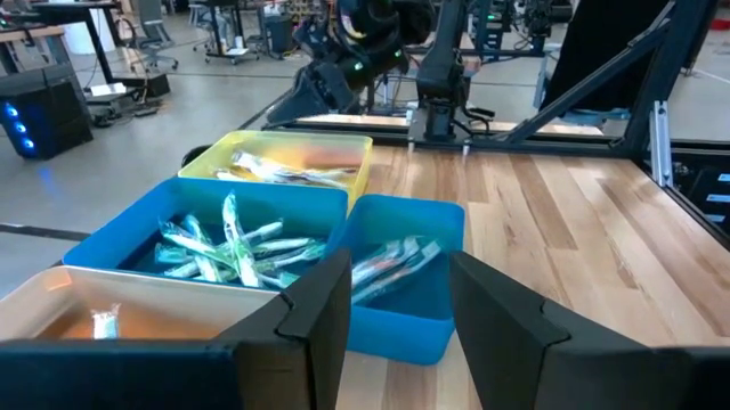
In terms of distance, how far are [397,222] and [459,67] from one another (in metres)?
0.364

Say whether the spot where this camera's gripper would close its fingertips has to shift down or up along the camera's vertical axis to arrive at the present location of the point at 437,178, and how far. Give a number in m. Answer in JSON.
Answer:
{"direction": "up", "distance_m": 0.070}

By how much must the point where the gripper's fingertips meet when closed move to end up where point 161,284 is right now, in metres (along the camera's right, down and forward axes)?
(-0.196, 0.050, 0.221)

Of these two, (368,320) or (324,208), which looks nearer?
(368,320)

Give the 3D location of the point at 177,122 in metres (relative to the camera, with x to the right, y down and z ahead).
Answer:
(-1.787, -0.806, 3.452)

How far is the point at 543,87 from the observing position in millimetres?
2211

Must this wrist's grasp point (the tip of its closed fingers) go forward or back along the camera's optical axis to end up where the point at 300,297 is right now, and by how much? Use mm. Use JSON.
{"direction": "back", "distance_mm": 35}

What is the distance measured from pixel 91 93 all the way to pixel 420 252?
4.291 m

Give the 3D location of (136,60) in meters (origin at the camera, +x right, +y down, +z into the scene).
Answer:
(-2.886, -1.840, 4.565)

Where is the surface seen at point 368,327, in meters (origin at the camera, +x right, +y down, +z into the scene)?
(0.001, 0.101, 0.311)

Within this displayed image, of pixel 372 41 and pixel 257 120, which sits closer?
pixel 372 41

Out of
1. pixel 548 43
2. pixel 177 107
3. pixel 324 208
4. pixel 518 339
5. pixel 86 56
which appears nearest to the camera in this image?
pixel 518 339

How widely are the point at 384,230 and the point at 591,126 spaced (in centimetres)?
61.8

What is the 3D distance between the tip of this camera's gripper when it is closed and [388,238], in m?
0.358

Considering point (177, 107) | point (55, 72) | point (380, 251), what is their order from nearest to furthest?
point (380, 251), point (55, 72), point (177, 107)

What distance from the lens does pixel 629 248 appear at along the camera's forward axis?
0.463m

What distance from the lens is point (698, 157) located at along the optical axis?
25.97 inches

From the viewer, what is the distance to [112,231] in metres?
0.409

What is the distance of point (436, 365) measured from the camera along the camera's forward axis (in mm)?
327

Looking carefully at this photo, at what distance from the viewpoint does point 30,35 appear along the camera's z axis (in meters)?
2.824

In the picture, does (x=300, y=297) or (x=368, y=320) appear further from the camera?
(x=368, y=320)

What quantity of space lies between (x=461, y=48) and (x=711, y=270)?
1.561 metres

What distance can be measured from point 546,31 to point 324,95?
1.532 meters

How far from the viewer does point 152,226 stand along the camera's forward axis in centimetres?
46.7

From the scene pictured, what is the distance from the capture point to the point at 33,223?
2025 mm

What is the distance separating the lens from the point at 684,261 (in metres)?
0.442

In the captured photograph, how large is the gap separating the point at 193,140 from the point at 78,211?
3.682 ft
